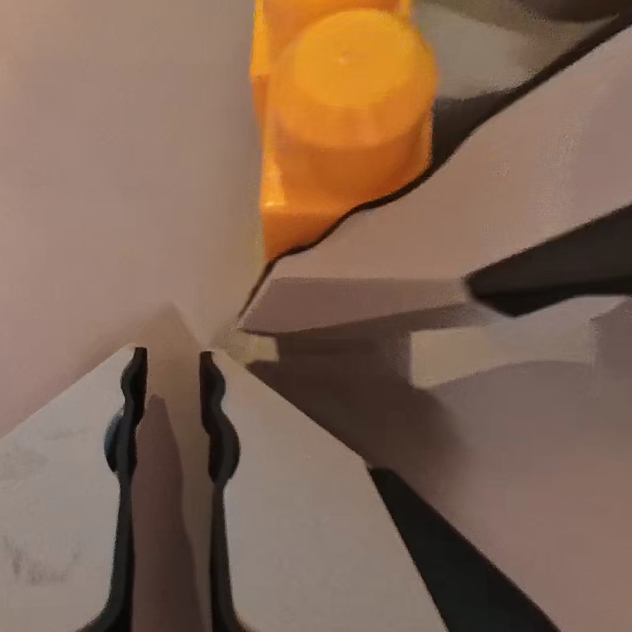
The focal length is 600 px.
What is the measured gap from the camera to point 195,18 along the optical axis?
20.8 centimetres

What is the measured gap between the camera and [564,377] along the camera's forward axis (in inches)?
6.28

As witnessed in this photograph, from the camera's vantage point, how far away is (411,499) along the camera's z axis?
92mm

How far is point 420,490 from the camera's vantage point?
0.493 feet

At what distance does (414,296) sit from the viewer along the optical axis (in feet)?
0.357

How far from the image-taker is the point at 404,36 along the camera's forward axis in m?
0.111

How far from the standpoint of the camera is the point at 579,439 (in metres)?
0.154

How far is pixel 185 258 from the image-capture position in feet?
0.580

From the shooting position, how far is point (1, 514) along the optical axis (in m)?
0.074
